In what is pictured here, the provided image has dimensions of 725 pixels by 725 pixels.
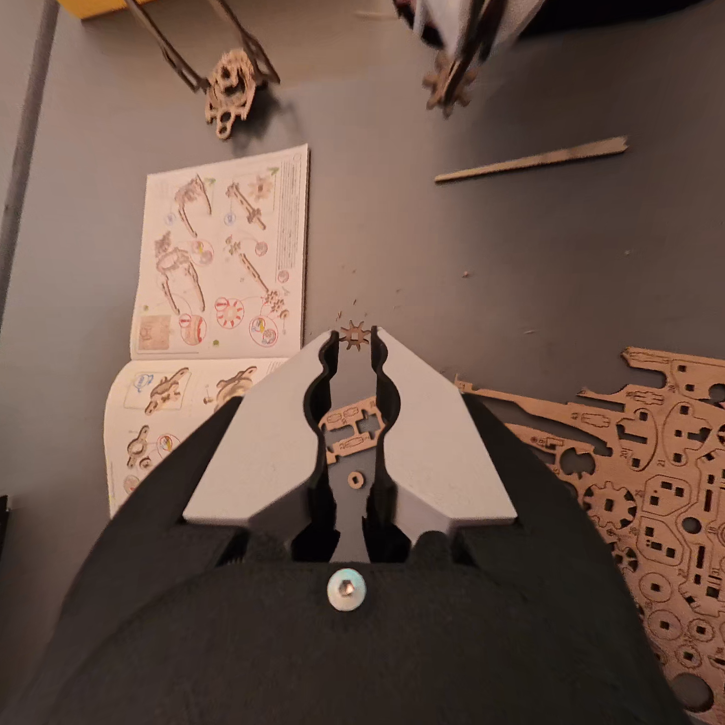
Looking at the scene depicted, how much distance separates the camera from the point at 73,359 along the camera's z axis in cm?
26.6

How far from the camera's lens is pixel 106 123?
28.8 centimetres

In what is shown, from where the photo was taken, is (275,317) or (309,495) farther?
(275,317)

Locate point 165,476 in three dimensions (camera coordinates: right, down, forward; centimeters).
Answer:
(-4.3, 2.5, 7.2)

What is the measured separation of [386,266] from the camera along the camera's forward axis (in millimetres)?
215

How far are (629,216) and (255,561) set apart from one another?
0.24m

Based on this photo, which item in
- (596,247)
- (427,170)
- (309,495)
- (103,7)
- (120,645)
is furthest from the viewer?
(103,7)

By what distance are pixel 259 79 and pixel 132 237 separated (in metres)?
0.16

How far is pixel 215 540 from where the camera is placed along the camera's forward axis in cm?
6.0

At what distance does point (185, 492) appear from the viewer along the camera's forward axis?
6.8cm

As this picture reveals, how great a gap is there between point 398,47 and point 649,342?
0.25 meters

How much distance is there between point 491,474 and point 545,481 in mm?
11

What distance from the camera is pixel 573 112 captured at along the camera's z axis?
0.20m

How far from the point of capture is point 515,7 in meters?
0.07

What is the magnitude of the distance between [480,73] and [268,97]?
0.15 meters

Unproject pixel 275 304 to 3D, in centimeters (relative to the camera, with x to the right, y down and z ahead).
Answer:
(-6.1, -4.0, 22.8)

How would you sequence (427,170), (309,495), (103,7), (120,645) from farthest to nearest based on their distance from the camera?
(103,7), (427,170), (309,495), (120,645)

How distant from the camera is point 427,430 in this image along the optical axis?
0.274ft

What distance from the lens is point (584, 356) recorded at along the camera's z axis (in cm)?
18.3

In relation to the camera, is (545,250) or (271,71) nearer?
(545,250)

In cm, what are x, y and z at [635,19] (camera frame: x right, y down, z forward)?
(16.0, -20.2, 19.5)

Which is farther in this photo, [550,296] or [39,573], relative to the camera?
[39,573]

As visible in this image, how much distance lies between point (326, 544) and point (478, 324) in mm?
163
